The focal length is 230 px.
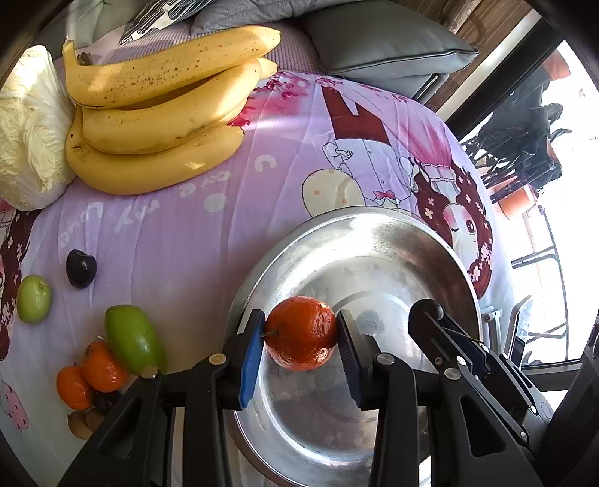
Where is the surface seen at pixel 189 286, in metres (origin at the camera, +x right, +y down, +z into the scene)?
(-0.077, 0.020, 0.148)

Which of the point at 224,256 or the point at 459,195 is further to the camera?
the point at 459,195

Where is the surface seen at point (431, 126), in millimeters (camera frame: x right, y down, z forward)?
(224, -221, 292)

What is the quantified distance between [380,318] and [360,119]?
239 millimetres

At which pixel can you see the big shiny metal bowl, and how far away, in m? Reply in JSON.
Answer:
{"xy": [431, 240], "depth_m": 0.176}

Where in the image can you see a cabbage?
[30, 127]

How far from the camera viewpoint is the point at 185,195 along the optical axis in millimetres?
167

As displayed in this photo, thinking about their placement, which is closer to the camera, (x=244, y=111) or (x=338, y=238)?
(x=338, y=238)

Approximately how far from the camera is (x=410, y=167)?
24.3 cm

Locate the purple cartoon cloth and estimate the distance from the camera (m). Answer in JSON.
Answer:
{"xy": [180, 232], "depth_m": 0.157}

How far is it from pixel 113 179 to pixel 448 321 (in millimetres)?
277

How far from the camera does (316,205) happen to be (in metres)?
0.187

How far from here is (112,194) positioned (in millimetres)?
148

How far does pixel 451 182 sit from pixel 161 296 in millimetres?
355

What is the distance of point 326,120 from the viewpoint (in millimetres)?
231

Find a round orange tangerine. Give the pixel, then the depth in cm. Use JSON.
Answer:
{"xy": [301, 332], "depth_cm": 10.3}

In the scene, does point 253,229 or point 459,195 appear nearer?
point 253,229

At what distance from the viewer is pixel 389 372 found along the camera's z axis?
0.227 ft

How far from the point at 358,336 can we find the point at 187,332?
0.374 feet

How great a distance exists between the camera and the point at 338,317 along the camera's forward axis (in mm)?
114

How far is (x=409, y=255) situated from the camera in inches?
7.42
